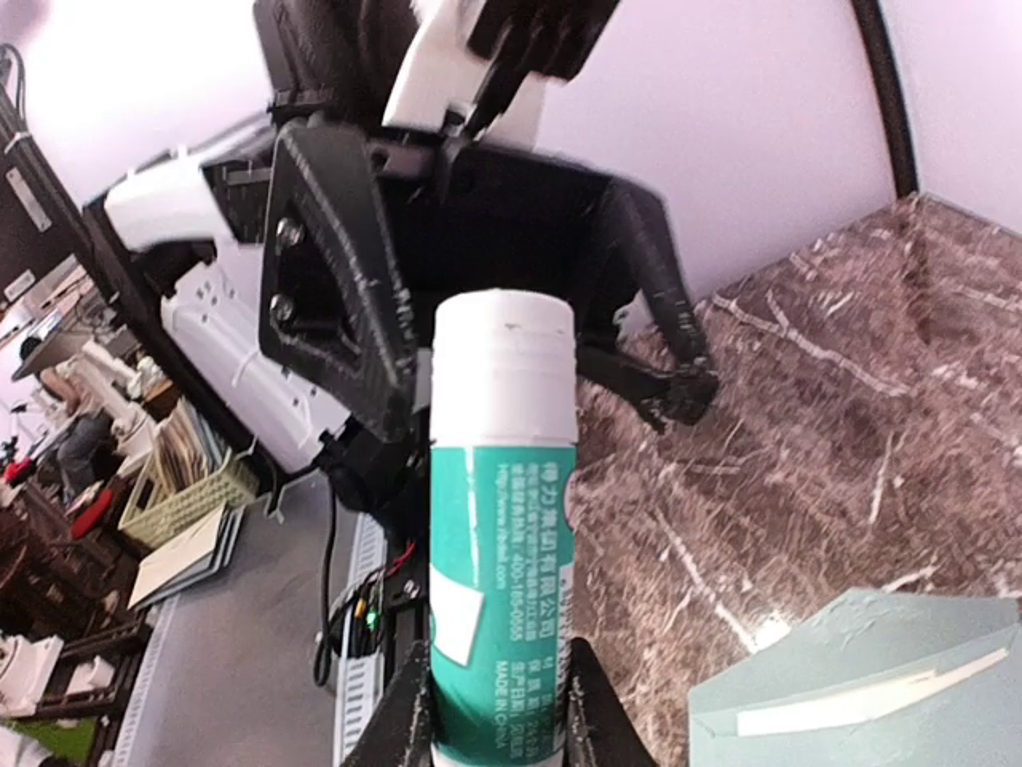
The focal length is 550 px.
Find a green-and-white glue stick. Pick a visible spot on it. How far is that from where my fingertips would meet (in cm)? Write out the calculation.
Where the fingertips would meet: at (497, 662), depth ≈ 9.4 cm
Green-and-white glue stick: at (499, 545), depth ≈ 7.6 cm
Forward = object depth − fingertip depth = 7.6 − 9.4 = -1.8 cm
Right of the fingertips ≈ 0.0 cm
Down from the fingertips ≈ -2.9 cm
Distance = √(forward² + right² + down²) = √((-1.8)² + 0.0² + (-2.9)²) = 3.4 cm
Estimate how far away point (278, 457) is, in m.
0.74
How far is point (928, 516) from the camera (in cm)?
28.8
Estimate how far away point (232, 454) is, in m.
0.71
